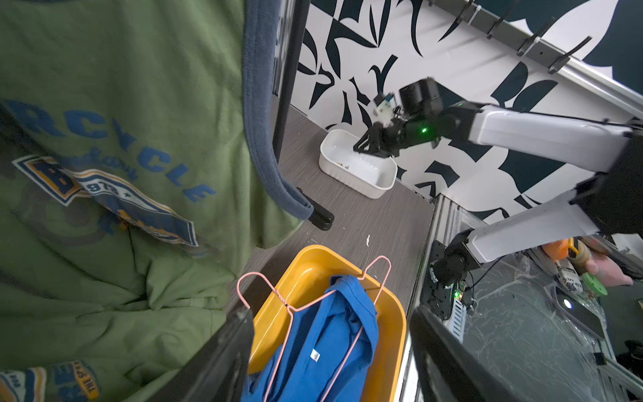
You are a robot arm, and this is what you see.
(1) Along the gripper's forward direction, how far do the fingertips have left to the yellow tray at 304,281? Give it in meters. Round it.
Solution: 0.29 m
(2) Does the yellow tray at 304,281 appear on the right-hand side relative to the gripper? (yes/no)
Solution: no
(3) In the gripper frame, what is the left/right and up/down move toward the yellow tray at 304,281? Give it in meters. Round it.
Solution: 0.05 m left, then 0.29 m down
